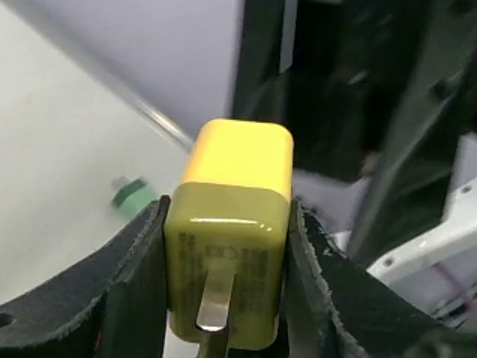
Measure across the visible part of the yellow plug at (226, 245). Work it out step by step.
Physical span ≈ 2.6 cm
Edge pixels: (165, 239), (283, 252)
Apparent span = √((283 - 165)² + (252 - 239)²) = 119 px
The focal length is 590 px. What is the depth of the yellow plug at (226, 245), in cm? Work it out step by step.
Depth = focal length · physical span / apparent span = 590 · 2.6 / 119 = 12.9 cm
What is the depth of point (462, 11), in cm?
22.7
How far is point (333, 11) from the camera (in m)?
0.255
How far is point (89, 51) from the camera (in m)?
0.884
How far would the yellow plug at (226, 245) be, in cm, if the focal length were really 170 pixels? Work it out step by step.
Depth = focal length · physical span / apparent span = 170 · 2.6 / 119 = 3.7 cm
